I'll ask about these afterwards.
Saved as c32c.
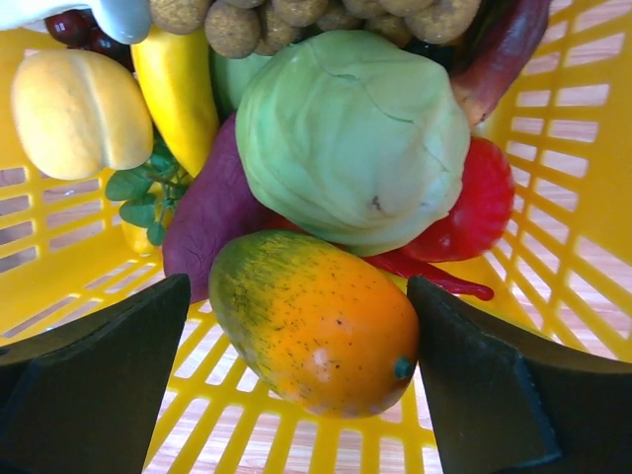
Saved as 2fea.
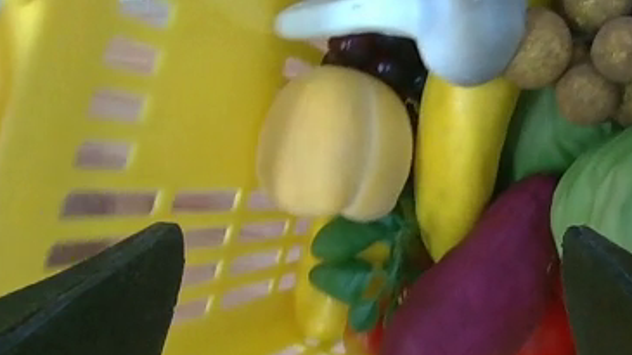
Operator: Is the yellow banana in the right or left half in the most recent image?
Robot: right
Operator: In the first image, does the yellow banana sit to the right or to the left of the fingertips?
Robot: left
